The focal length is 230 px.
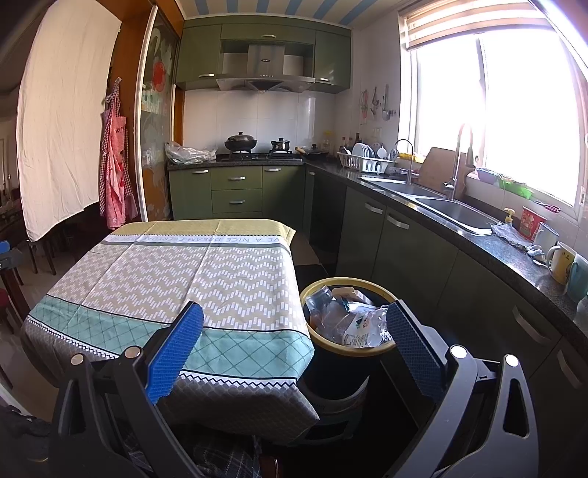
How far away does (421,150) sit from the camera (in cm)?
143.0

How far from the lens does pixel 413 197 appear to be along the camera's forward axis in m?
0.87

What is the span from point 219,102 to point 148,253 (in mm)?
2248

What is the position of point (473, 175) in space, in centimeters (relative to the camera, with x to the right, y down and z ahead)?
(95.8, -35.8, 87.2)

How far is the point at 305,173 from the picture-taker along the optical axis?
205.5 cm

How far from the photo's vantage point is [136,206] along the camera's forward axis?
131.6 cm

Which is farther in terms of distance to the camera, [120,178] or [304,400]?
[120,178]

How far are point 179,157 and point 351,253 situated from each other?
1673mm

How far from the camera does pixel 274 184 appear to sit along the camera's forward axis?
2059mm

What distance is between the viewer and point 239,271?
18.42 inches

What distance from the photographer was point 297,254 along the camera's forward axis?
203.1cm

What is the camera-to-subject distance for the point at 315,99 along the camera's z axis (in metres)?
2.24

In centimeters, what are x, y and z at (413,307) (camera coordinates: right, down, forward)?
(43.8, 23.1, 71.1)

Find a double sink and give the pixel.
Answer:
[441,206]

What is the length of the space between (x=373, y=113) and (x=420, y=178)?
918 millimetres

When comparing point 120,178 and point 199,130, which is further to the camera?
point 199,130

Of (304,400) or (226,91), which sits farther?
(226,91)

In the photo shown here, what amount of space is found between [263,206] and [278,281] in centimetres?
175.8
